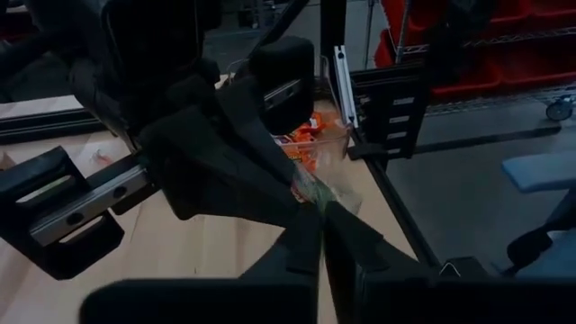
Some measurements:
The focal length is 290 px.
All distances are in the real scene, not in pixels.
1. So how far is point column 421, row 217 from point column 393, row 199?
116.6 centimeters
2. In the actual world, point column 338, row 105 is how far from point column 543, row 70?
182.1 centimeters
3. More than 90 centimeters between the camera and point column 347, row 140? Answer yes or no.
no
